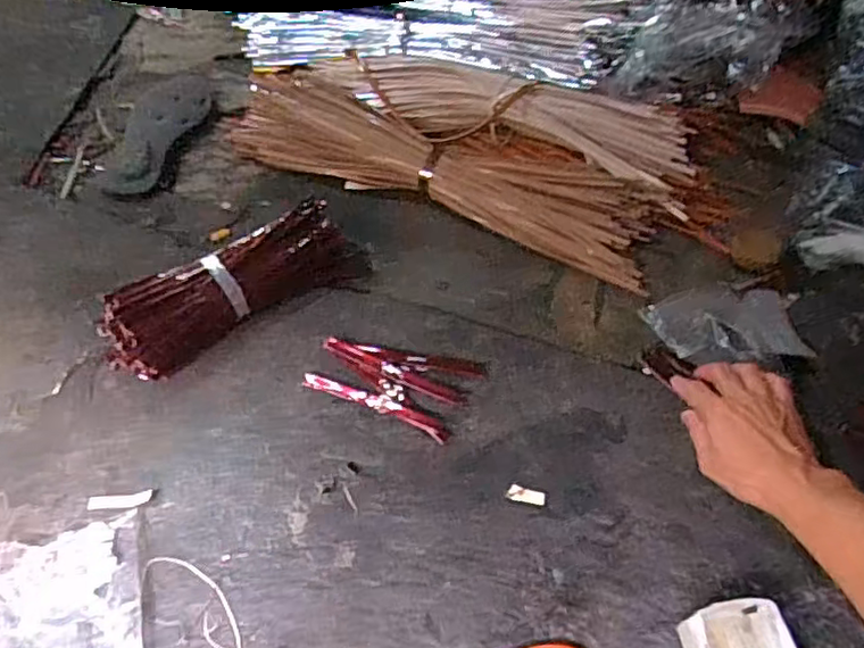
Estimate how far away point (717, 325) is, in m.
0.732
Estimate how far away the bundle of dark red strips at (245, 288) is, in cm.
71.5
